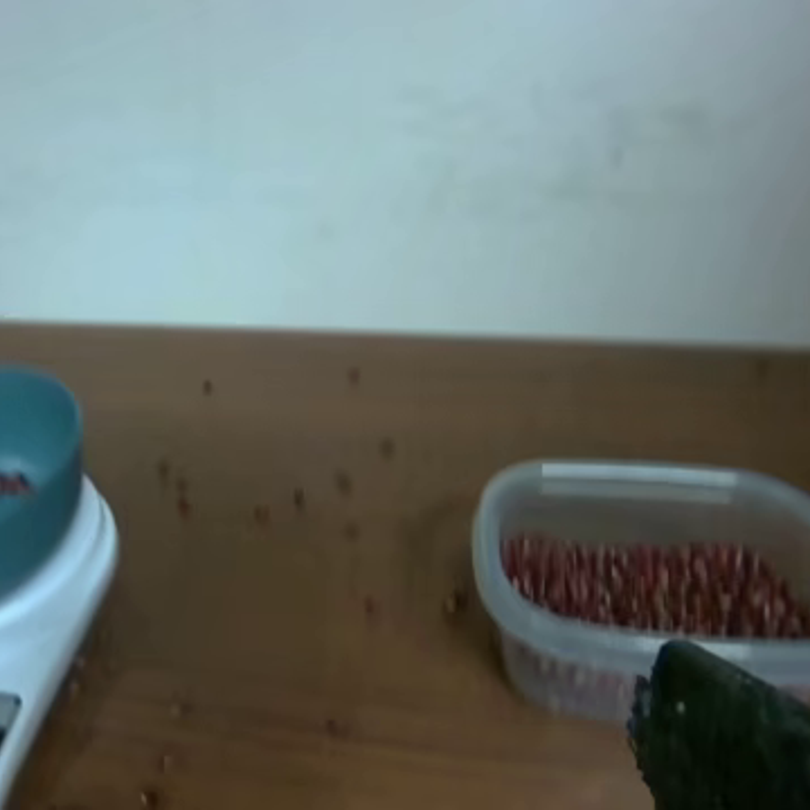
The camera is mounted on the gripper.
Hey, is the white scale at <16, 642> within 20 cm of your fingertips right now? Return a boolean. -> False
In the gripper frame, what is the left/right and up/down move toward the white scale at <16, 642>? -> Left: 14.2 cm, down: 18.5 cm
